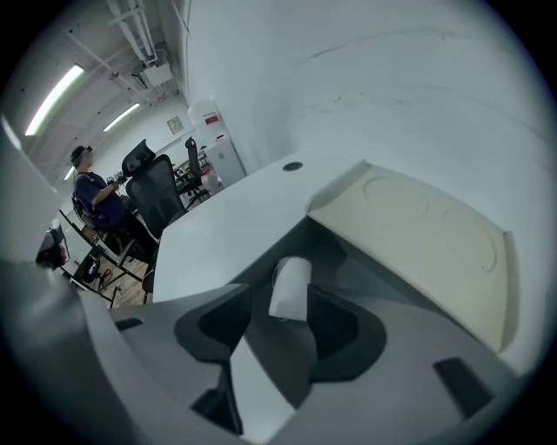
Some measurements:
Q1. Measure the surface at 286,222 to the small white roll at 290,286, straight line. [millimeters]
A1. The distance is about 137 mm.

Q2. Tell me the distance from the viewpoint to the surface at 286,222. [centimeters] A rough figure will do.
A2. It's about 24 cm away.

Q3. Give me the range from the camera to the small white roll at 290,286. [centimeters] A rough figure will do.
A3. 12 cm.

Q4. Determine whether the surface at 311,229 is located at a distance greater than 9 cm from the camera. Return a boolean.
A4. true

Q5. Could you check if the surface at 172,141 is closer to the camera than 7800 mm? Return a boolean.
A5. true

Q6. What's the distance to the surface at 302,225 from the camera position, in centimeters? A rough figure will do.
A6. Depth: 15 cm.

